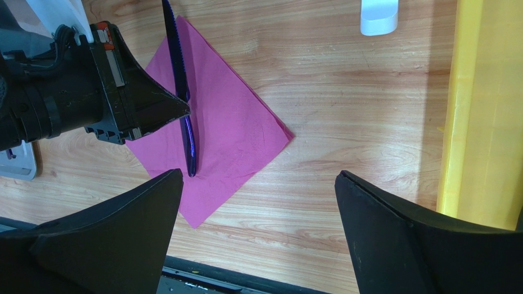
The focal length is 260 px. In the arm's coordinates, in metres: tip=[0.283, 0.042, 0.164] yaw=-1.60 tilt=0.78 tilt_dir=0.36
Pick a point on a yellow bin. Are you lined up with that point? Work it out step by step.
Yellow bin: at (480, 193)
Going straight down, the gripper lands at: (307, 138)
Error right in the image ≈ 0.159 m
Error up in the image ≈ -0.042 m
Image right, in the arm's axes = (cos(yaw), sin(yaw)) = (cos(-1.60), sin(-1.60)) = (-0.029, -1.000)
Image up, in the arm's axes = (-sin(yaw), cos(yaw)) = (1.000, -0.029)
Move = error right · image right + error up · image up = 0.159 · (-0.029, -1.000) + (-0.042) · (1.000, -0.029) = (-0.047, -0.158) m
Goal = tip + move = (0.283, 0.042) + (-0.047, -0.158) = (0.236, -0.116) m
Length of the move = √((-0.047)² + (-0.158)²) = 0.165 m
Lined up (within 0.02 m)? 0.165 ≥ 0.02, so no
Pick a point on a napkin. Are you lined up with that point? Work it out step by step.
Napkin: at (242, 135)
Going straight down, the gripper lands at: (307, 138)
Error right in the image ≈ -0.078 m
Error up in the image ≈ 0.001 m
Image right, in the arm's axes = (cos(yaw), sin(yaw)) = (cos(-1.60), sin(-1.60)) = (-0.029, -1.000)
Image up, in the arm's axes = (-sin(yaw), cos(yaw)) = (1.000, -0.029)
Move = error right · image right + error up · image up = -0.078 · (-0.029, -1.000) + 0.001 · (1.000, -0.029) = (0.003, 0.078) m
Goal = tip + move = (0.283, 0.042) + (0.003, 0.078) = (0.286, 0.120) m
Length of the move = √(0.003² + 0.078²) = 0.078 m
Lined up (within 0.02 m)? 0.078 ≥ 0.02, so no
